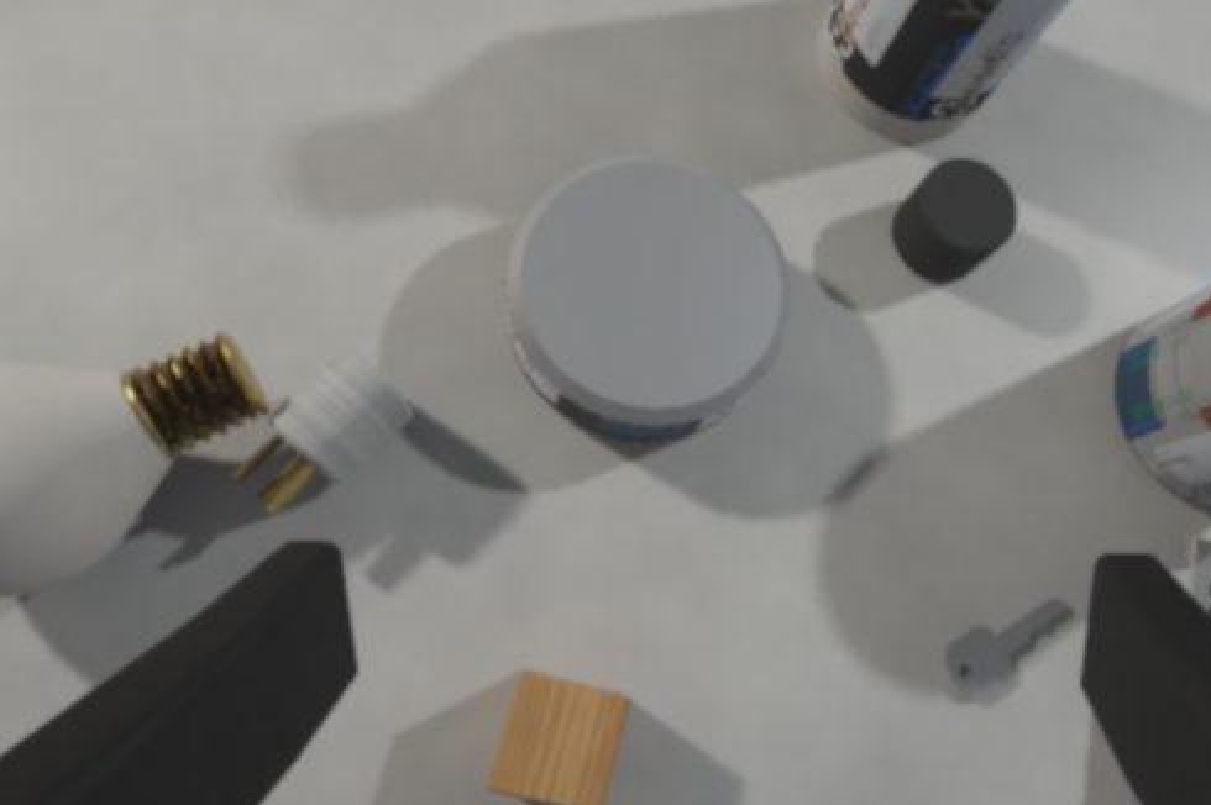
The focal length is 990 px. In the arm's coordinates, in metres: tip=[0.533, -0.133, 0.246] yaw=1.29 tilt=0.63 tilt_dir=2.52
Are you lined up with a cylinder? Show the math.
Cylinder: pixel (955, 221)
Going straight down, the gripper lands at: (606, 633)
Gap right in the picture ≈ 0.104 m
Gap up in the picture ≈ 0.134 m
Picture right, in the arm's axes = (cos(yaw), sin(yaw)) = (cos(1.29), sin(1.29)) = (0.277, 0.961)
Picture up, in the arm's axes = (-sin(yaw), cos(yaw)) = (-0.961, 0.277)
Move = gap right × picture right + gap up × picture up = 0.104 × (0.277, 0.961) + 0.134 × (-0.961, 0.277) = (-0.100, 0.137) m
Target = tip + move = (0.533, -0.133) + (-0.100, 0.137) = (0.433, 0.004) m
Length of the move = √((-0.100)² + 0.137²) = 0.170 m
Lined up (within 0.02 m)? 0.170 ≥ 0.02, so no
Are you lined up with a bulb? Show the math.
Bulb: pixel (80, 455)
Going straight down, the gripper lands at: (606, 633)
Gap right in the picture ≈ -0.129 m
Gap up in the picture ≈ 0.038 m
Picture right, in the arm's axes = (cos(yaw), sin(yaw)) = (cos(1.29), sin(1.29)) = (0.277, 0.961)
Picture up, in the arm's axes = (-sin(yaw), cos(yaw)) = (-0.961, 0.277)
Move = gap right × picture right + gap up × picture up = -0.129 × (0.277, 0.961) + 0.038 × (-0.961, 0.277) = (-0.072, -0.113) m
Target = tip + move = (0.533, -0.133) + (-0.072, -0.113) = (0.461, -0.246) m
Length of the move = √((-0.072)² + (-0.113)²) = 0.134 m
Lined up (within 0.02 m)? 0.134 ≥ 0.02, so no
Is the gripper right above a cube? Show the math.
Cube: pixel (559, 742)
Going straight down, the gripper lands at: (606, 633)
Gap right in the picture ≈ -0.013 m
Gap up in the picture ≈ -0.028 m
Picture right, in the arm's axes = (cos(yaw), sin(yaw)) = (cos(1.29), sin(1.29)) = (0.277, 0.961)
Picture up, in the arm's axes = (-sin(yaw), cos(yaw)) = (-0.961, 0.277)
Move = gap right × picture right + gap up × picture up = -0.013 × (0.277, 0.961) + (-0.028) × (-0.961, 0.277) = (0.023, -0.020) m
Target = tip + move = (0.533, -0.133) + (0.023, -0.020) = (0.556, -0.153) m
Length of the move = √(0.023² + (-0.020)²) = 0.030 m
Lined up (within 0.02 m)? 0.030 ≥ 0.02, so no
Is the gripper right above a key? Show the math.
Key: pixel (992, 650)
Going straight down, the gripper lands at: (606, 633)
Gap right in the picture ≈ 0.123 m
Gap up in the picture ≈ -0.002 m
Picture right, in the arm's axes = (cos(yaw), sin(yaw)) = (cos(1.29), sin(1.29)) = (0.277, 0.961)
Picture up, in the arm's axes = (-sin(yaw), cos(yaw)) = (-0.961, 0.277)
Move = gap right × picture right + gap up × picture up = 0.123 × (0.277, 0.961) + (-0.002) × (-0.961, 0.277) = (0.036, 0.118) m
Target = tip + move = (0.533, -0.133) + (0.036, 0.118) = (0.569, -0.015) m
Length of the move = √(0.036² + 0.118²) = 0.123 m
Lined up (within 0.02 m)? 0.123 ≥ 0.02, so no
